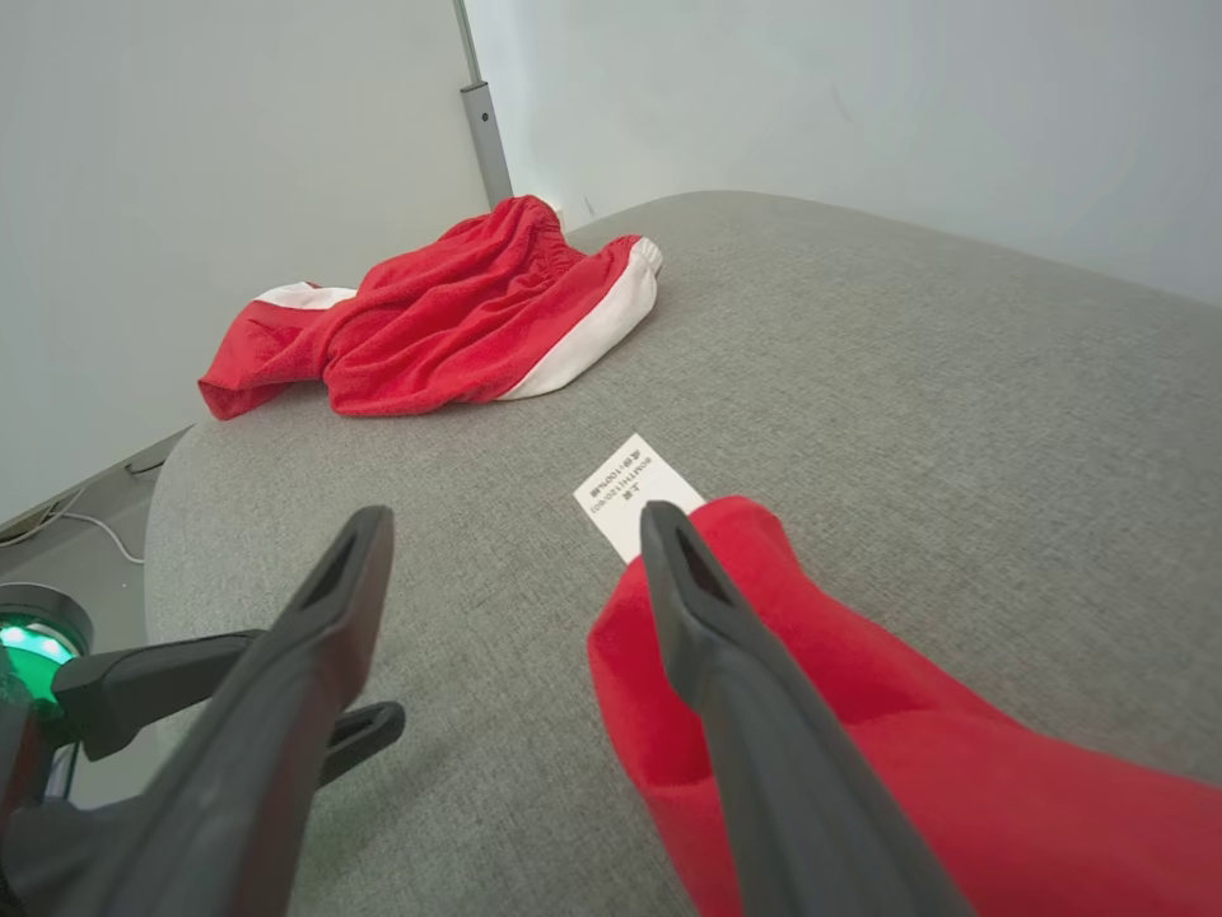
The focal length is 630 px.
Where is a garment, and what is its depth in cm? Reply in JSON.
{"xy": [490, 313], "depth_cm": 31.8}
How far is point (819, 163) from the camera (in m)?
0.56
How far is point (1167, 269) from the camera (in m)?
0.37
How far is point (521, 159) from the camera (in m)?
1.00
